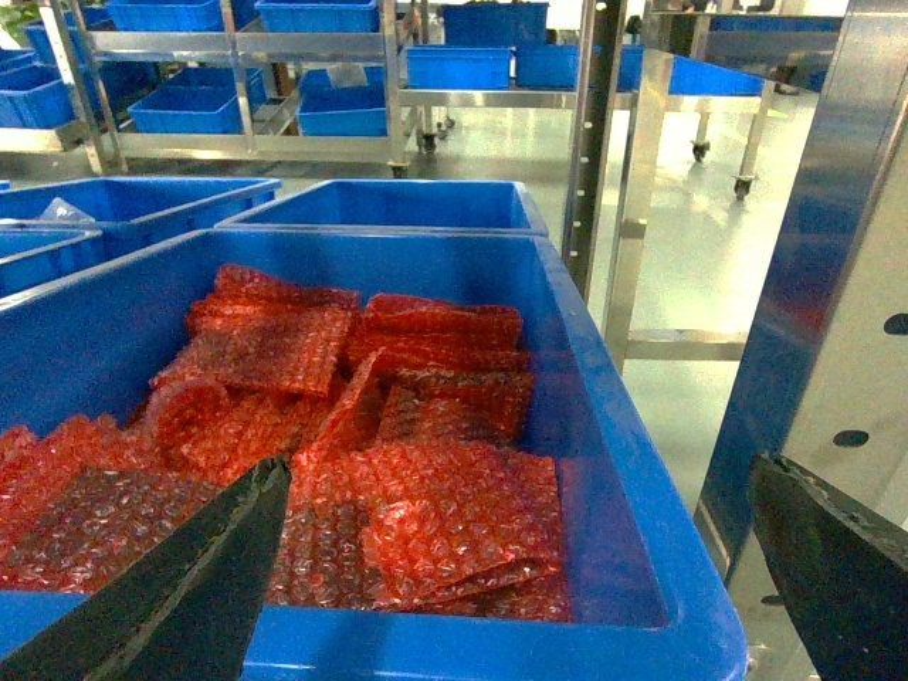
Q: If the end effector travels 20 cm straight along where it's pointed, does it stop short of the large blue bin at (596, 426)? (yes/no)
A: No.
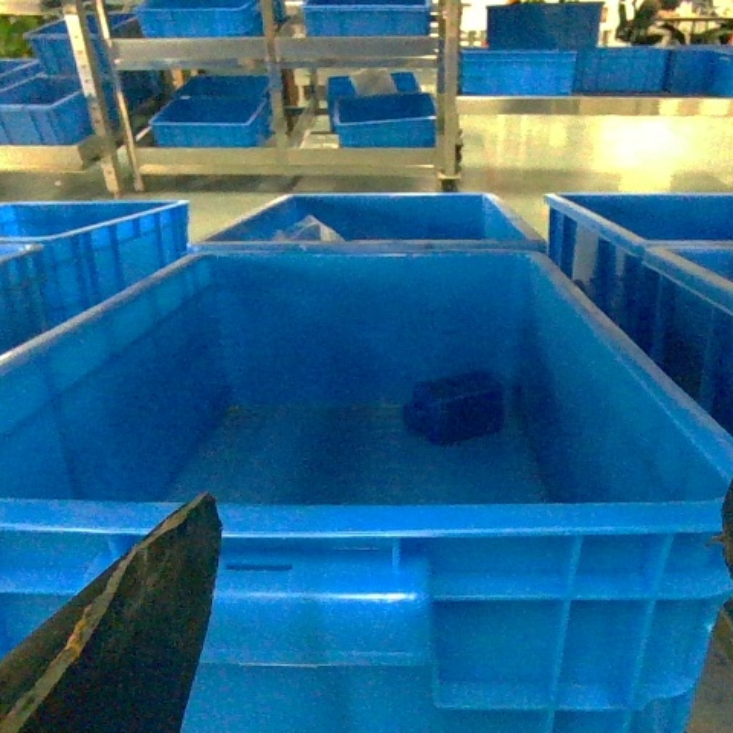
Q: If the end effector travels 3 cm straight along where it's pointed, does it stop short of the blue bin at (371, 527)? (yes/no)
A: Yes.
